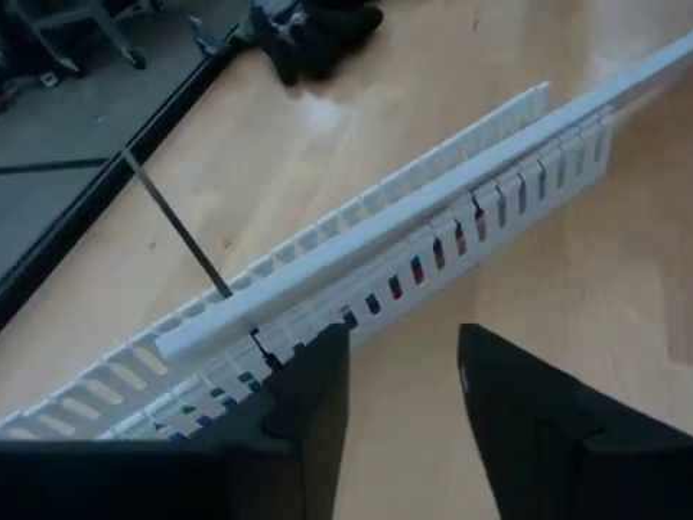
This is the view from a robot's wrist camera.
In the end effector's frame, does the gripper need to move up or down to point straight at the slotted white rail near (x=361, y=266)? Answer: down
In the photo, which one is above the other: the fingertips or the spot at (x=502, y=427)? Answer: the fingertips
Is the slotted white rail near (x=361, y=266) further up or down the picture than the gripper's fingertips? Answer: up
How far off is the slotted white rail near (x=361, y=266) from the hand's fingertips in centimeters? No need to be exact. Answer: 12 centimetres
